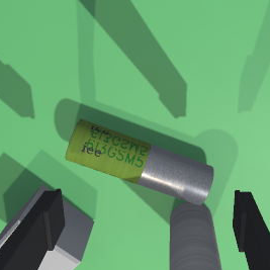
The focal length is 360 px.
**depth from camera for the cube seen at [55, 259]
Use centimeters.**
17.4 cm or so.

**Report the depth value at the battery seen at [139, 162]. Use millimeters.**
169 mm or so.

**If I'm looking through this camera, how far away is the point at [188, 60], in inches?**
Around 6.7 in.

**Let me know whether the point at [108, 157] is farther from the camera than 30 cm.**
No

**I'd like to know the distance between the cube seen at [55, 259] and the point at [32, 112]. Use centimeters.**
approx 7.2 cm

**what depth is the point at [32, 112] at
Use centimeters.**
18.6 cm, roughly.

